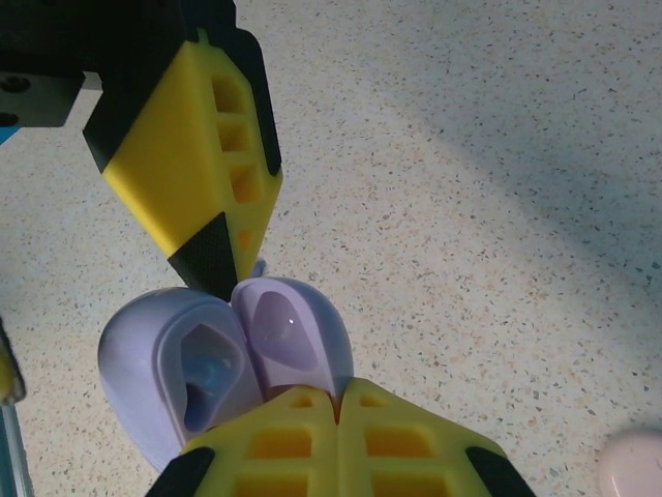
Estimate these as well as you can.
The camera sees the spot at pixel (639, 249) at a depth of 246 millimeters.
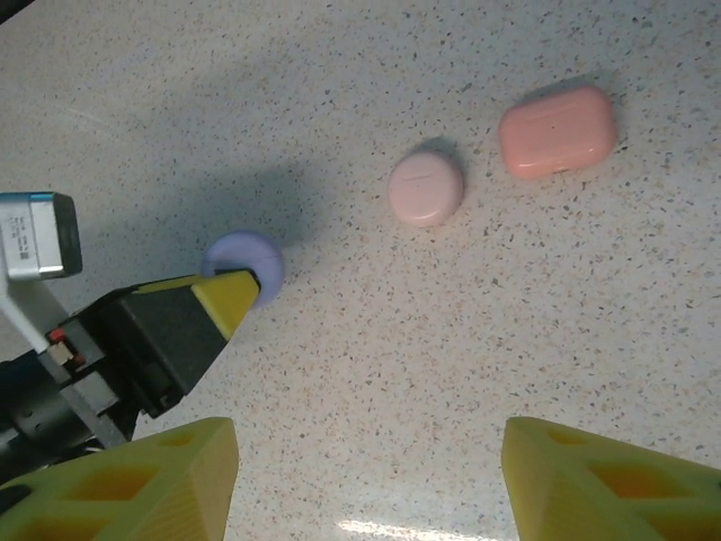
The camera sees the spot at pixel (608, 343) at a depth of 242 millimeters.
